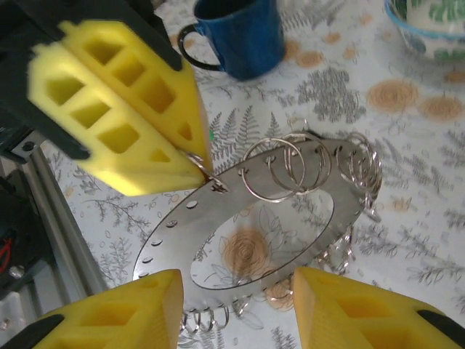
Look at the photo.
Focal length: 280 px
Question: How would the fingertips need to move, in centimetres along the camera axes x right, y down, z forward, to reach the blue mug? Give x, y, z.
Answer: (0.7, -18.1, 19.1)

